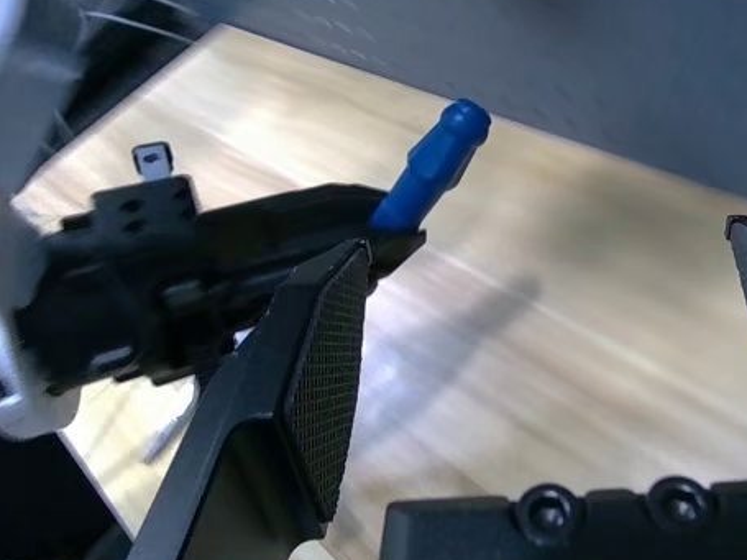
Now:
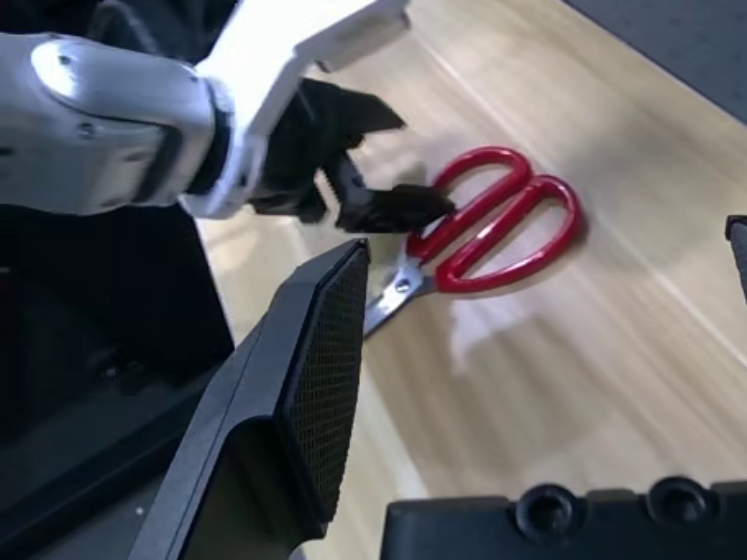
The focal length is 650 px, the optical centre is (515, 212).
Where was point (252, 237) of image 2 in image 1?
hidden
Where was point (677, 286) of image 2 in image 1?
[493, 264]
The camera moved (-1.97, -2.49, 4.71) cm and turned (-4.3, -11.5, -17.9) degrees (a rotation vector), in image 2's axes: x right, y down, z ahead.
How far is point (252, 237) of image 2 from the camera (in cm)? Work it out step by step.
Same point in image 1: hidden, so can't triangulate
Estimated depth ≈ 37.9 cm
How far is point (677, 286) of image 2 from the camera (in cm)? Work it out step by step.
Same point in image 1: (493, 264)
Lens distortion: small
Without the rotation = (493, 264) rotated by (4.3, 11.5, 17.9) degrees = (615, 227)
Parallax in x = 615 − 677 = -62 px
Pixels from centre = 615 − 515 = 100 px
Depth = (focal length × move right − pixels from centre × move ahead) / parallax = (650 × (-1.97) − 100 × 4.71) / (-62) = (-1280.5 − 471) / (-62) = -1751.5 / (-62) = 28.2 cm
